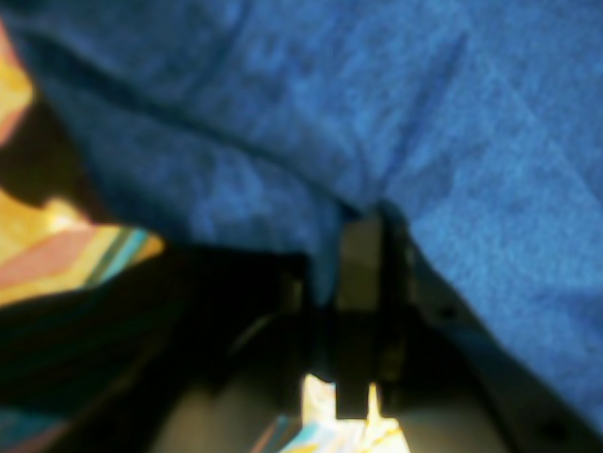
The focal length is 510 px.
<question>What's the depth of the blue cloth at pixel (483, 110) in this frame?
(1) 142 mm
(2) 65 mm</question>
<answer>1</answer>
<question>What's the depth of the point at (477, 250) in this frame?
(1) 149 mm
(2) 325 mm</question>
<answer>1</answer>
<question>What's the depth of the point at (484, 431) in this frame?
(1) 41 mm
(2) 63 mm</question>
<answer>2</answer>
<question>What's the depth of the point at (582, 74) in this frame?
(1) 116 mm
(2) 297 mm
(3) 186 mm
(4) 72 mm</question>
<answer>3</answer>
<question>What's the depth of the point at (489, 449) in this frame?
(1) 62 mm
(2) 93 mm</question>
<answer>1</answer>
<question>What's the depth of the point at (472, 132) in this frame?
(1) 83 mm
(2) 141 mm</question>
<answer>2</answer>
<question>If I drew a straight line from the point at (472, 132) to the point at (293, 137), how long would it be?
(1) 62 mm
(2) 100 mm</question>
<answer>1</answer>
